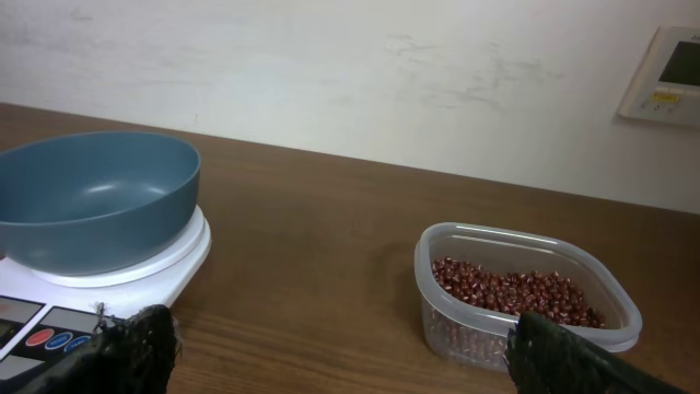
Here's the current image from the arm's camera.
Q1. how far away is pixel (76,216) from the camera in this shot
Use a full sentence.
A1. In camera coordinates, pixel (76,216) has a depth of 33.5 centimetres.

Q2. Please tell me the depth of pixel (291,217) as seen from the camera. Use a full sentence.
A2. Along the camera's viewing axis, pixel (291,217) is 44.8 centimetres out.

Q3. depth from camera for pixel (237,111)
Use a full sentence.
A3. In this image, the depth of pixel (237,111) is roughly 62.3 centimetres.

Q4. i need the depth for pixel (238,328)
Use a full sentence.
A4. The z-distance from the camera to pixel (238,328) is 29.4 centimetres.

